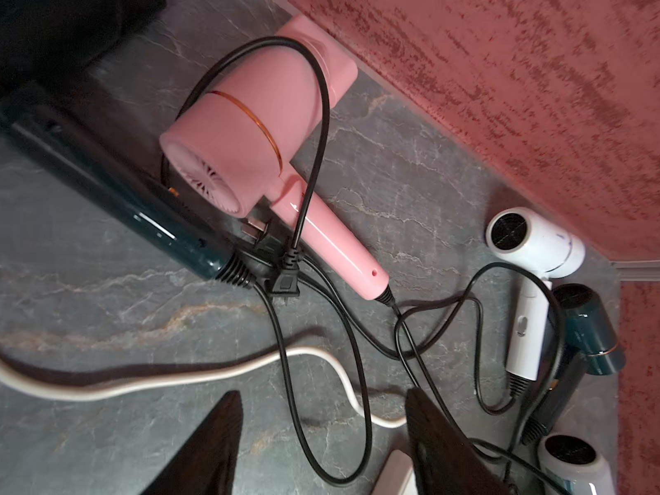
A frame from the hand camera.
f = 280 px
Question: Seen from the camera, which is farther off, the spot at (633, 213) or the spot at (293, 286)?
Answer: Looks like the spot at (633, 213).

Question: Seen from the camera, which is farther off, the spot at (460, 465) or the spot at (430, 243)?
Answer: Looks like the spot at (430, 243).

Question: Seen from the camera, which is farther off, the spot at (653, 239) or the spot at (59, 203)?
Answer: Looks like the spot at (653, 239).

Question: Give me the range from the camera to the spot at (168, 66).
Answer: I'd estimate 20.4 centimetres.

